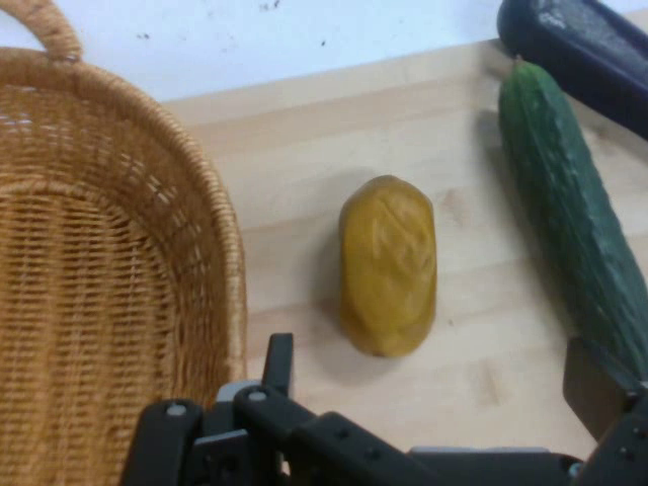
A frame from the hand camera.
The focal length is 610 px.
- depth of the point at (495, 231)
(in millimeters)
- 347 mm
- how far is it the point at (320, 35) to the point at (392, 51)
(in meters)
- 0.047 m
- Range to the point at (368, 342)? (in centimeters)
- 29.2 cm
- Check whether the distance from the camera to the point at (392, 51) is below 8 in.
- No
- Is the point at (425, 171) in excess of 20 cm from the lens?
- Yes
